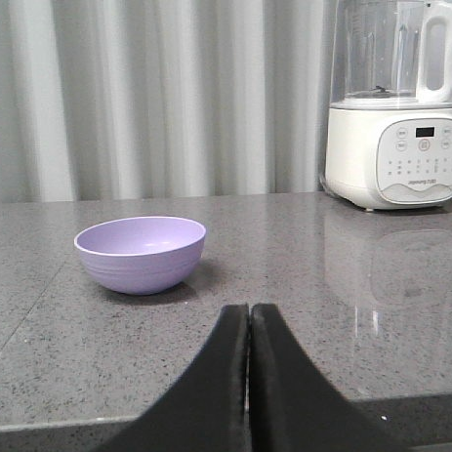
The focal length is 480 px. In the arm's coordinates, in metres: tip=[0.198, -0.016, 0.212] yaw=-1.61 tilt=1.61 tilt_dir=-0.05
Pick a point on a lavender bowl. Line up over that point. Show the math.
Lavender bowl: pixel (140, 258)
Spot straight below the gripper: below the image
Offset right in the image ≈ -0.098 m
Offset up in the image ≈ 0.304 m
Image right, in the arm's axes = (cos(yaw), sin(yaw)) = (cos(-1.61), sin(-1.61)) = (-0.039, -0.999)
Image up, in the arm's axes = (-sin(yaw), cos(yaw)) = (0.999, -0.039)
Move = offset right × image right + offset up × image up = -0.098 × (-0.039, -0.999) + 0.304 × (0.999, -0.039) = (0.308, 0.086) m
Target = tip + move = (0.198, -0.016) + (0.308, 0.086) = (0.506, 0.070) m
Length of the move = √(0.308² + 0.086²) = 0.320 m
Lined up to begin with (within 0.02 m)? 0.320 ≥ 0.02, so no
